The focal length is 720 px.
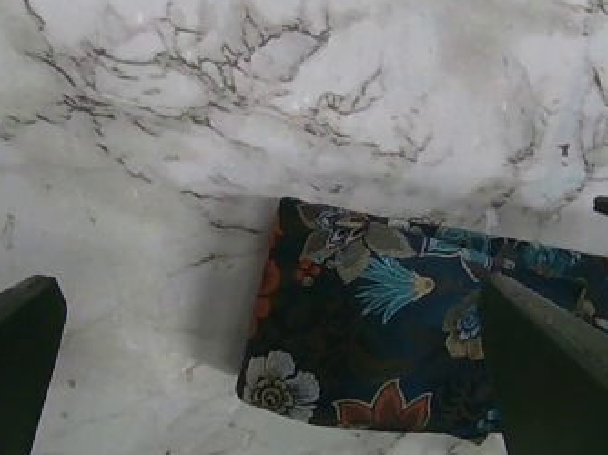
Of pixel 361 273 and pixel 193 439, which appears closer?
pixel 361 273

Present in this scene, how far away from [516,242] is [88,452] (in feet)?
0.562

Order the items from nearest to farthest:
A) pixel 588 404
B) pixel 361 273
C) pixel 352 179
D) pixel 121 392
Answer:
pixel 588 404 → pixel 361 273 → pixel 121 392 → pixel 352 179

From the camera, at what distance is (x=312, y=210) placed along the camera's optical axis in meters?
0.211

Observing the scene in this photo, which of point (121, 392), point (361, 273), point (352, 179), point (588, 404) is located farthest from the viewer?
point (352, 179)

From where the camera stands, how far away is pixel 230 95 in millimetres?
219

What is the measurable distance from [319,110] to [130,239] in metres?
0.074

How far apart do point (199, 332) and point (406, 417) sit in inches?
2.75

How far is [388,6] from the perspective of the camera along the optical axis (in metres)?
0.242

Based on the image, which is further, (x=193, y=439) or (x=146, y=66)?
(x=193, y=439)

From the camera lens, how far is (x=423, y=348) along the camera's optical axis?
0.655 ft

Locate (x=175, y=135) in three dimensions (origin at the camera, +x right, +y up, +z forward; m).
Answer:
(-0.038, 0.028, 0.213)

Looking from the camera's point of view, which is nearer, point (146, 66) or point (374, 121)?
point (146, 66)

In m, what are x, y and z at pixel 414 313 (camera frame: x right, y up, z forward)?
(0.031, -0.024, 0.199)

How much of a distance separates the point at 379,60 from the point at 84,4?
9.9 cm

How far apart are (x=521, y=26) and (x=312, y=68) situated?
0.309 ft

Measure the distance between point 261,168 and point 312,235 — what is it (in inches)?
1.46

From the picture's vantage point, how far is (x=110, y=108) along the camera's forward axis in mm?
202

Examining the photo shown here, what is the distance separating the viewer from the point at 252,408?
0.240m

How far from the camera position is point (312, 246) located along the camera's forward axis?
7.88 inches

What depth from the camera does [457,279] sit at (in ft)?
0.681

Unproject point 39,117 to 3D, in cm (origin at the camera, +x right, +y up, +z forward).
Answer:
(-7.2, 3.0, 19.4)

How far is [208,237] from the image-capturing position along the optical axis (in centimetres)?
22.3
